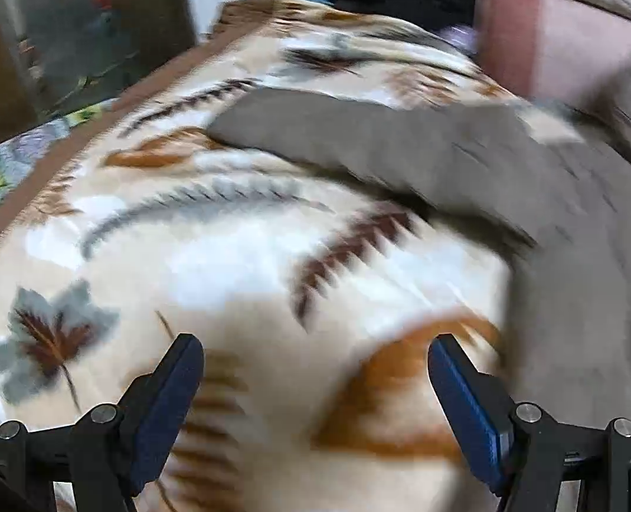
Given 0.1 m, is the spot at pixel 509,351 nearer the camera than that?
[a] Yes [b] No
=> [b] No
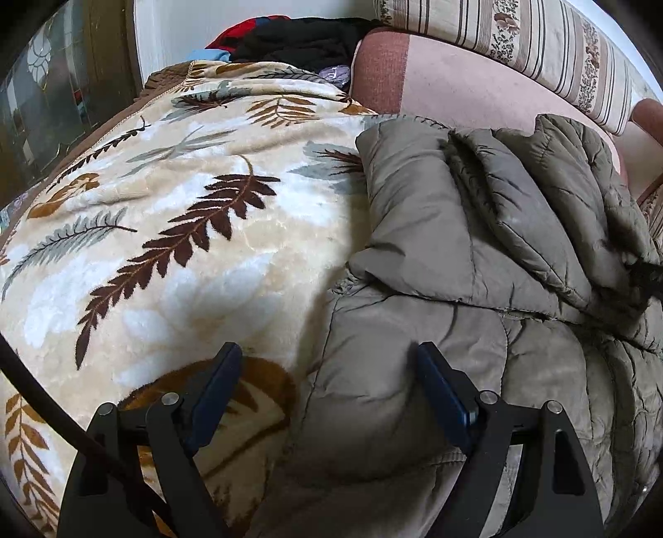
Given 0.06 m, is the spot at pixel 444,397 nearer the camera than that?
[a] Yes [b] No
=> [b] No
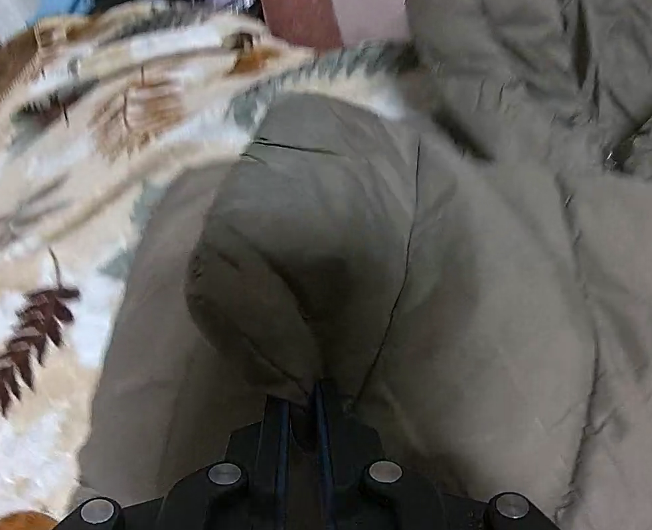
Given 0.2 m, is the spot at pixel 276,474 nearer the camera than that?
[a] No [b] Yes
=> [b] Yes
